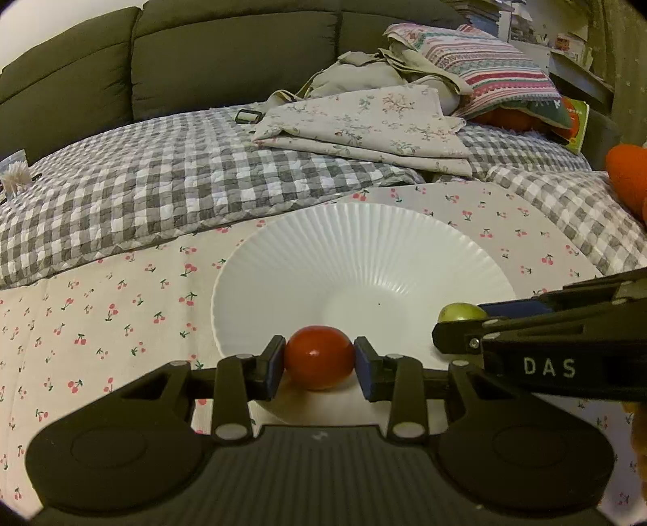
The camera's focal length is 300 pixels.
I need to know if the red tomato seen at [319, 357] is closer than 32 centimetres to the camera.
yes
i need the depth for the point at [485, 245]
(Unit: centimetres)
28.3 centimetres
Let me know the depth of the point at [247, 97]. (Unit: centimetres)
65.7 centimetres
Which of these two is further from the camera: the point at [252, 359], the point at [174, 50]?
the point at [174, 50]
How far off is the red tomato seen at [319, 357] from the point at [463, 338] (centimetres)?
7.6 centimetres
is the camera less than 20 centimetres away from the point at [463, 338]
yes
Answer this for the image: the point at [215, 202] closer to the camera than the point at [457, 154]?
yes
